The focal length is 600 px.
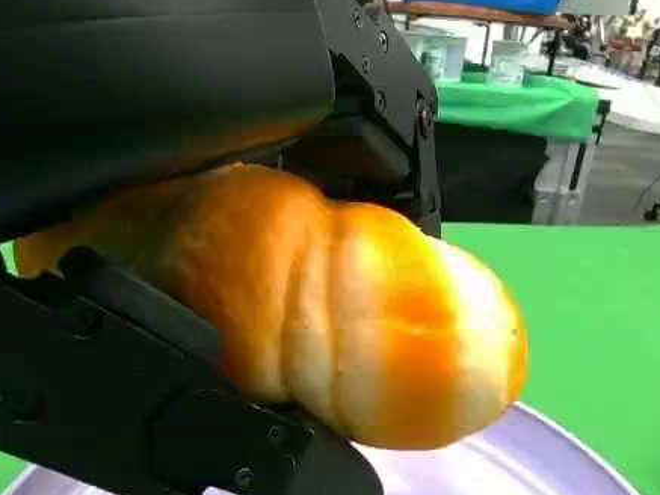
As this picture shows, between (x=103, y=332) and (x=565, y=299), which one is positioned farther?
(x=565, y=299)

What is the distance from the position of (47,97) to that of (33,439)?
44 mm

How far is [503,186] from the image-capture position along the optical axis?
0.843 m

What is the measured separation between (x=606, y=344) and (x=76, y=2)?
0.327m

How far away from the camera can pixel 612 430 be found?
25.1cm

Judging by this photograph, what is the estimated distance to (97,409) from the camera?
0.261 feet

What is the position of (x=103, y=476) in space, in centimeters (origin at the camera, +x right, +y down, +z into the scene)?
(-3.1, 3.2, 8.1)

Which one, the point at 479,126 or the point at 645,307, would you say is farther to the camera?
the point at 479,126

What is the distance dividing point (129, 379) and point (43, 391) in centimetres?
1.1

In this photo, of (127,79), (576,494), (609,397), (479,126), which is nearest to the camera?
(127,79)

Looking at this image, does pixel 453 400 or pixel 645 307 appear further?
pixel 645 307

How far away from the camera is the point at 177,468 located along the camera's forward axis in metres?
0.085

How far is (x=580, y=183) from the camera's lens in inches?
34.50

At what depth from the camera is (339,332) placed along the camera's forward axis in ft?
0.320

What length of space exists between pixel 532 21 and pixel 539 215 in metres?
0.282

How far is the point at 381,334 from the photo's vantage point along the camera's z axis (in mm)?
97

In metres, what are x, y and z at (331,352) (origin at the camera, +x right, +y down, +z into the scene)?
(0.000, 0.017, 0.097)

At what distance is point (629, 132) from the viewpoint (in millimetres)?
933

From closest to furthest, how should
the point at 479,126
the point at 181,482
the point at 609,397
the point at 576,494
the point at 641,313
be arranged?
the point at 181,482, the point at 576,494, the point at 609,397, the point at 641,313, the point at 479,126

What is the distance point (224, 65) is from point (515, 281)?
1.165 ft

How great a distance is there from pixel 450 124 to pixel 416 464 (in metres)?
0.656

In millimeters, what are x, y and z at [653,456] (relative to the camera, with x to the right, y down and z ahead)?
(134, 87, 236)

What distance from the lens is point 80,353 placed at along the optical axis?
0.078m
